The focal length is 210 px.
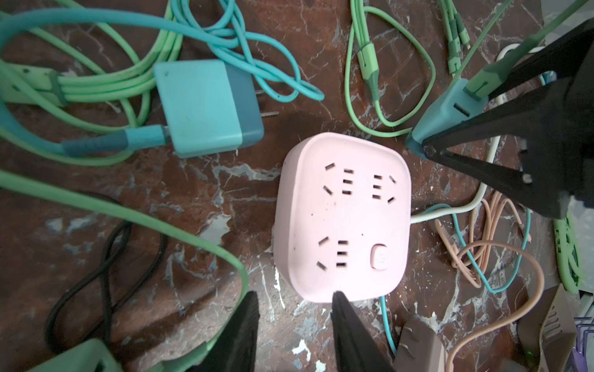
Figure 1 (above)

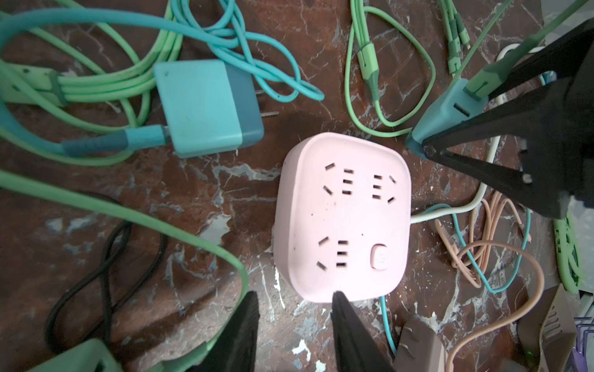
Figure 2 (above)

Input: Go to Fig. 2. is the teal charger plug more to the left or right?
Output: Left.
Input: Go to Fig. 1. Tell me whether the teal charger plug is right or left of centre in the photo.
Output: Left.
